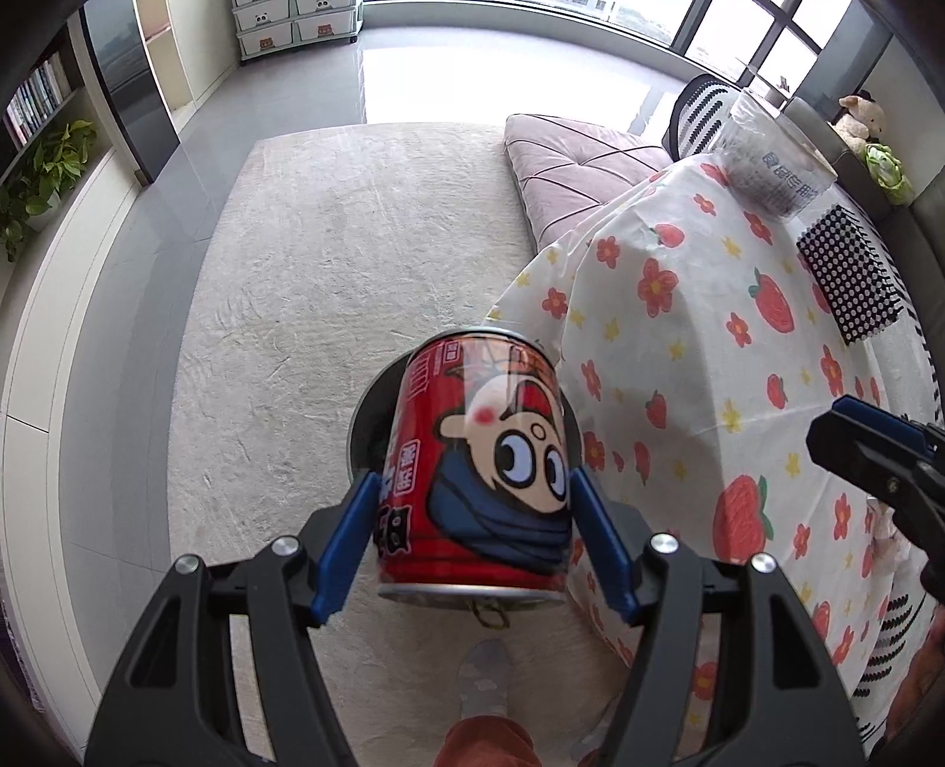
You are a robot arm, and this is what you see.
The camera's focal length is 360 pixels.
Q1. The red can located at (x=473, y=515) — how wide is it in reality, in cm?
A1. 5.4 centimetres

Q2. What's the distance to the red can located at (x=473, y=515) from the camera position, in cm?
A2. 8.3 centimetres

